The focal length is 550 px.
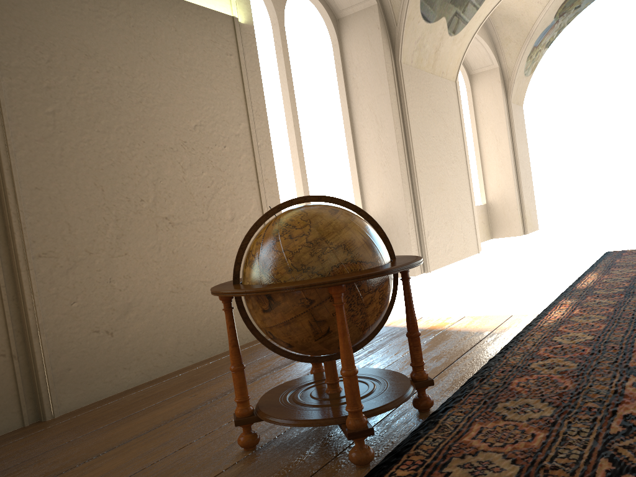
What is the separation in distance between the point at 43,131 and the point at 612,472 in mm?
4737

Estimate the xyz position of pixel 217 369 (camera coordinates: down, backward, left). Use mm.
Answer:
(1178, -5419, 987)

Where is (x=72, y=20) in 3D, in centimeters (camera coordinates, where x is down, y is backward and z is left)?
(-210, -504, 224)

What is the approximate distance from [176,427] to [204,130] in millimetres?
3571

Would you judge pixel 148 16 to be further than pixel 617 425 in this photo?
Yes

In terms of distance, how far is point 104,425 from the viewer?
416 centimetres

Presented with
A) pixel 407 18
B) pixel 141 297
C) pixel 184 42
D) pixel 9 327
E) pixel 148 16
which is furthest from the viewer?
pixel 407 18

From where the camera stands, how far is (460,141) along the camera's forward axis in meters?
13.2

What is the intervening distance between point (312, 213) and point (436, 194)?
29.4 feet

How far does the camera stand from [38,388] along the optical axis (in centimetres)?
450

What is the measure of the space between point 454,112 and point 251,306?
11152 millimetres

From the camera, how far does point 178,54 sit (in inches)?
239

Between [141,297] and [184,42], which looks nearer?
[141,297]

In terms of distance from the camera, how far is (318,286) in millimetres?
2707

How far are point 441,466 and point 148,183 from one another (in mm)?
4096

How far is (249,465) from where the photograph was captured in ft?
9.98

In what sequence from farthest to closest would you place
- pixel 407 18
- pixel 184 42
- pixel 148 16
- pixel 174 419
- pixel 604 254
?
pixel 407 18
pixel 604 254
pixel 184 42
pixel 148 16
pixel 174 419

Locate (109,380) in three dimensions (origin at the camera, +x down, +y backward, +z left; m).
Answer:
(1.19, -4.99, 1.90)

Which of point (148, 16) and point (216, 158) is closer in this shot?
point (148, 16)

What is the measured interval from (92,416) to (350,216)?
2.83 m

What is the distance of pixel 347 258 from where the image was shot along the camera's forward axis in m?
2.94

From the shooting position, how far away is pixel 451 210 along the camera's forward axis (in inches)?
483

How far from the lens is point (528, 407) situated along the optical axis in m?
3.22
